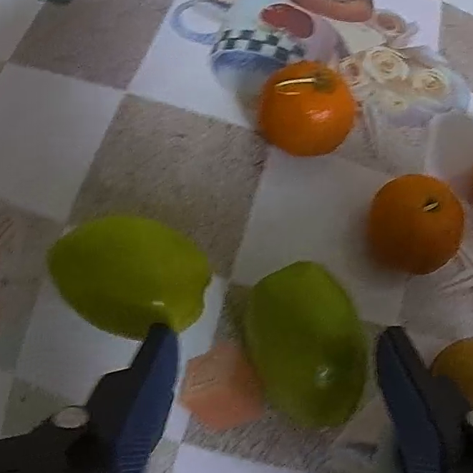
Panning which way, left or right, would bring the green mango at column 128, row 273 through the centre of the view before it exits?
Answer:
left
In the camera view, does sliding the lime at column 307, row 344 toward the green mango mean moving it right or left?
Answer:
left
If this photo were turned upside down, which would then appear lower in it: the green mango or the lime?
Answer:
the green mango
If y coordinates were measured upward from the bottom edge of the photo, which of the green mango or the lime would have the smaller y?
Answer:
the lime
